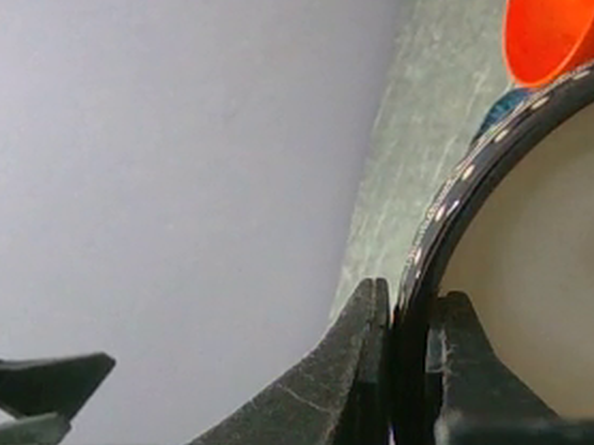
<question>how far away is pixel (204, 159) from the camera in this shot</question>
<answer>I'd estimate 92.1 centimeters.</answer>
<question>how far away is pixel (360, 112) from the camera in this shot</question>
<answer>I'd estimate 93.2 centimeters.</answer>
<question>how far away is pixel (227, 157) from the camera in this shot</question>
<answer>I'd estimate 92.4 centimeters.</answer>
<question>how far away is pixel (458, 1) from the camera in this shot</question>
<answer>I'd estimate 72.7 centimeters.</answer>
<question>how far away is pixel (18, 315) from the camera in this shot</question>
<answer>I'd estimate 92.7 centimeters.</answer>
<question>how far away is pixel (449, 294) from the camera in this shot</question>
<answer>I'd estimate 13.5 centimeters.</answer>
